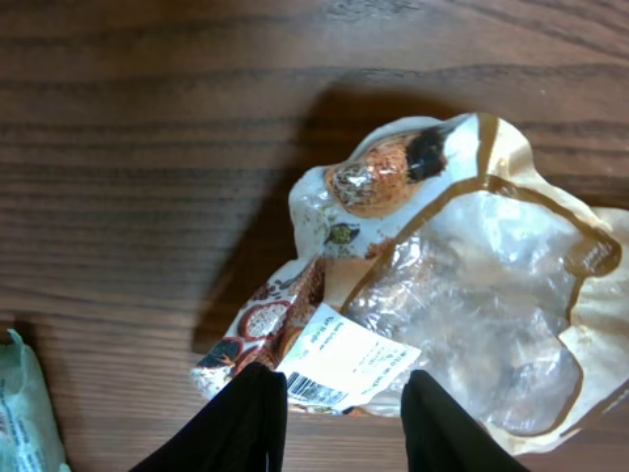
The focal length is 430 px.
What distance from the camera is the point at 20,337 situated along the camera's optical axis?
16.5 centimetres

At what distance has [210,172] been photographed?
0.470ft

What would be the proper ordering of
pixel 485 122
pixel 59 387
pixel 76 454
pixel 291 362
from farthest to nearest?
pixel 76 454, pixel 59 387, pixel 291 362, pixel 485 122

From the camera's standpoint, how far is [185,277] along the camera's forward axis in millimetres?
163

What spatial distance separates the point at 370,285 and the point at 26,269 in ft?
0.397

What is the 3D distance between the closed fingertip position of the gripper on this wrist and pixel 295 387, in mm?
59

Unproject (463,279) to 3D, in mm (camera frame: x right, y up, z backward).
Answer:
(52, -15, -145)

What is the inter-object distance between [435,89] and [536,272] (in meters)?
0.075

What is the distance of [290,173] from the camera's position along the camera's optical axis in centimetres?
14.6

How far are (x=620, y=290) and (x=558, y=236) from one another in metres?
0.045

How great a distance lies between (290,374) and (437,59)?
114 millimetres

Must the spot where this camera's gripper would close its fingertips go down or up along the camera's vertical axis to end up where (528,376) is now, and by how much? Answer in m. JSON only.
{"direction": "down", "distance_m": 0.023}

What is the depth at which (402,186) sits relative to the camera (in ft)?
0.397

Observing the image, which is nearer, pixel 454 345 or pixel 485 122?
pixel 485 122

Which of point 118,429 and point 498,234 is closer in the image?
point 498,234

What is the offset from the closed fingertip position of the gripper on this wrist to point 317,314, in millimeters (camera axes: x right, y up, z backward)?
(-4, 10, -37)

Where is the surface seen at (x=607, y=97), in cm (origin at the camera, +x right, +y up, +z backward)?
(10.2, 4.8, -14.1)

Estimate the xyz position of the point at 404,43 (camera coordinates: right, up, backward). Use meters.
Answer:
(0.027, 0.058, -0.127)

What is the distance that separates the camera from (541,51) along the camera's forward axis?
5.17 inches

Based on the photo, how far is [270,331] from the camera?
139mm

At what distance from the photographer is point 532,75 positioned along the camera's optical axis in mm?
135

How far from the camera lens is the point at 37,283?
0.522 ft

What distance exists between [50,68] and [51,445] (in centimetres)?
15.0

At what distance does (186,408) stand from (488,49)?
0.634 feet

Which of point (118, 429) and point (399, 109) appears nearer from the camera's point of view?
point (399, 109)

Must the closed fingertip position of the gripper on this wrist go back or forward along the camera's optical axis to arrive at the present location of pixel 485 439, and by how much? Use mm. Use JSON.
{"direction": "back", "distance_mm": 33}

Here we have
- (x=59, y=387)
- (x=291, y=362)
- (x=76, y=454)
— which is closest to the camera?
(x=291, y=362)
